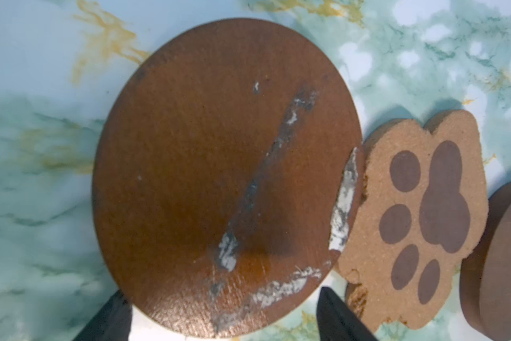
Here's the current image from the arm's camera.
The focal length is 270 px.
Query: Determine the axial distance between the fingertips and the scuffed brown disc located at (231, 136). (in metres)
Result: 0.030m
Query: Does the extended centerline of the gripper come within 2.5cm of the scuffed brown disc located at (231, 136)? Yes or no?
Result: no
